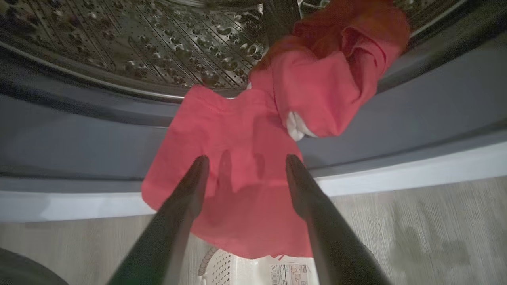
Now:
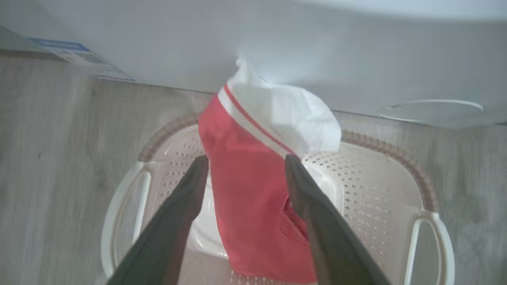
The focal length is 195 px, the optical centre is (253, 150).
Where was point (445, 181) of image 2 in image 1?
[423, 208]
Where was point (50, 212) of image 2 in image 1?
out of view
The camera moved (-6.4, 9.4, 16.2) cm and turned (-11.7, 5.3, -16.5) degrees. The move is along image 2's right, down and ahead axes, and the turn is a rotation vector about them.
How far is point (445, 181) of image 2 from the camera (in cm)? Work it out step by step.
Match in image 1: (423, 208)
Lens distortion: too large to triangulate
Depth ≈ 40.6 cm
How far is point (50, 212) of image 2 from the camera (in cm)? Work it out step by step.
Match in image 1: out of view, so can't triangulate
Depth ≈ 31.4 cm
